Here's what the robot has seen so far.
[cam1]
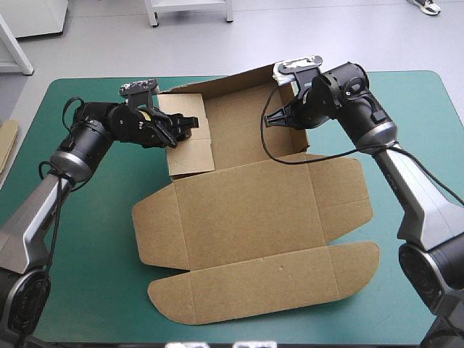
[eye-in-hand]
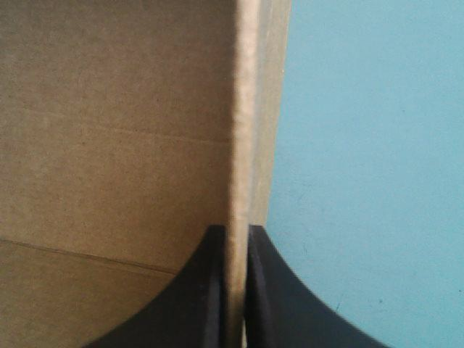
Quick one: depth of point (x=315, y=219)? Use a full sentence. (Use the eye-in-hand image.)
Point (x=315, y=219) has a depth from the camera of 32.1 cm.

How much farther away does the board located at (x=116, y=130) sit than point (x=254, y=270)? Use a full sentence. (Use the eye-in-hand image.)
The board located at (x=116, y=130) sits deeper in the scene than point (x=254, y=270), by 9.1 cm.

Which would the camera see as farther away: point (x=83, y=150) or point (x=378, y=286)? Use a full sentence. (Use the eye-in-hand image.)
Between point (x=83, y=150) and point (x=378, y=286), the one lying at greater depth is point (x=378, y=286).

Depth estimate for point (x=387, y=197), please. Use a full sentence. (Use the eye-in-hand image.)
The camera sees point (x=387, y=197) at a depth of 32.4 cm.

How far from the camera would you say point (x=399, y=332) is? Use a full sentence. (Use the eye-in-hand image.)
The camera sees point (x=399, y=332) at a depth of 30.5 cm.

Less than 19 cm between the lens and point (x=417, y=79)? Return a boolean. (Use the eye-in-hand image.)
false

